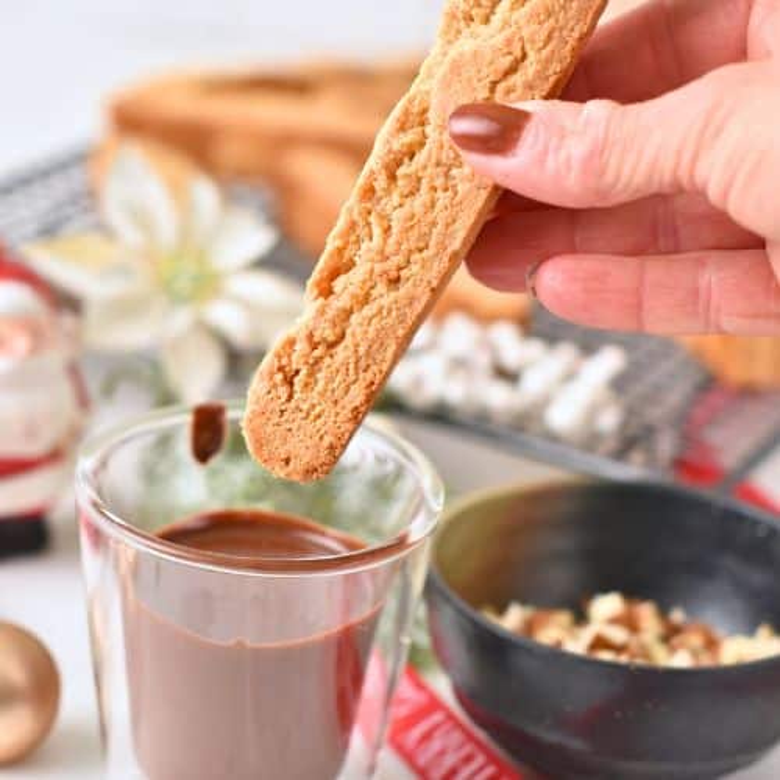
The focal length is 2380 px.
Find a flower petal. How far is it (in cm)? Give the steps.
Position in the image: (139, 203)
Endpoints: (117, 153), (163, 248)
Apparent size = √((163 − 117)² + (248 − 153)²) = 106 px
Physical size ≈ 2.8 cm
Depth = focal length × physical size / apparent size = 2380 × 2.8 / 106 = 62.9 cm
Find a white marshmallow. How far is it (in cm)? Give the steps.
Position in the image: (573, 409)
Endpoints: (554, 432), (593, 386)
Apparent size = √((593 − 554)² + (432 − 386)²) = 60 px
Physical size ≈ 1.6 cm
Depth = focal length × physical size / apparent size = 2380 × 1.6 / 60 = 63.5 cm
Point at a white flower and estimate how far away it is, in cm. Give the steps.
Position in the image: (173, 275)
Endpoints: (36, 244), (276, 334)
Apparent size = √((276 − 36)² + (334 − 244)²) = 256 px
Physical size ≈ 6.9 cm
Depth = focal length × physical size / apparent size = 2380 × 6.9 / 256 = 64.1 cm
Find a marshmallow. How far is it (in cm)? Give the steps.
Position in the image: (460, 336)
Endpoints: (445, 317), (473, 354)
Apparent size = √((473 − 445)² + (354 − 317)²) = 46 px
Physical size ≈ 1.3 cm
Depth = focal length × physical size / apparent size = 2380 × 1.3 / 46 = 67.3 cm
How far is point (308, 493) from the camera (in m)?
0.526
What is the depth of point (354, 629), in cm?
49.0
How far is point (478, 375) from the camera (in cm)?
65.4
